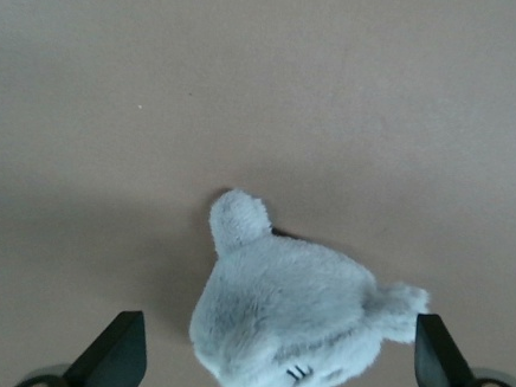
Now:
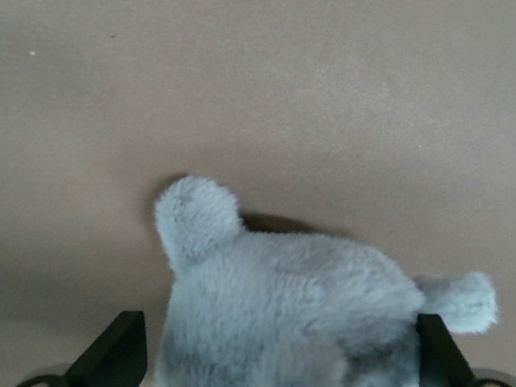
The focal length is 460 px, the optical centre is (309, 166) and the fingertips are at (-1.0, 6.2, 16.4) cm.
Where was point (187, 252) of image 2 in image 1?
[223, 244]
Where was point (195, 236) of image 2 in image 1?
[228, 235]
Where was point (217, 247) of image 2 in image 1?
[241, 245]
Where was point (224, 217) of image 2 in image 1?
[250, 223]
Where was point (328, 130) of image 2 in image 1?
[337, 155]
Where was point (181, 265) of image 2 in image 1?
[221, 251]
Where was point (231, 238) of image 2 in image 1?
[251, 240]
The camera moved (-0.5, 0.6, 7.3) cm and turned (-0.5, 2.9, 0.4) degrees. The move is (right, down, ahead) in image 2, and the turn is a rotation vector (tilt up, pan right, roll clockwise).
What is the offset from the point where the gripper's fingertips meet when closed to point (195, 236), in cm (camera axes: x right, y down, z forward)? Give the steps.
Same point in image 1: (228, 235)
Lens distortion: small
Without the rotation = (228, 235) rotated by (0.5, -2.9, -0.4) degrees = (204, 232)
Shift in x = 204 - 195 = 9 px, too small to triangulate
Depth by eye ≈ 15.9 cm
Right of the camera = (x - centre x) × depth / focal length = (195 - 309) × 15.9 / 460 = -3.9 cm
Down from the camera = (y - centre y) × depth / focal length = (236 - 166) × 15.9 / 460 = 2.4 cm
From the fingertips = (right, down, depth) - fingertips = (-3.9, 2.4, 15.9) - (-1.0, 6.2, 16.4) = (-2.9, -3.8, -0.5) cm
Between the fingers? no
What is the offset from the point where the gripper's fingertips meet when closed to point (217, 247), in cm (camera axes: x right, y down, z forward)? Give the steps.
Same point in image 1: (241, 245)
Lens distortion: small
Without the rotation = (241, 245) rotated by (0.5, -2.9, -0.4) degrees = (218, 242)
Shift in y = 242 - 247 = -5 px, too small to triangulate
Depth by eye ≈ 15.8 cm
Right of the camera = (x - centre x) × depth / focal length = (217 - 309) × 15.8 / 460 = -3.2 cm
Down from the camera = (y - centre y) × depth / focal length = (247 - 166) × 15.8 / 460 = 2.8 cm
From the fingertips = (right, down, depth) - fingertips = (-3.2, 2.8, 15.8) - (-1.0, 6.2, 16.4) = (-2.2, -3.4, -0.6) cm
Between the fingers? no
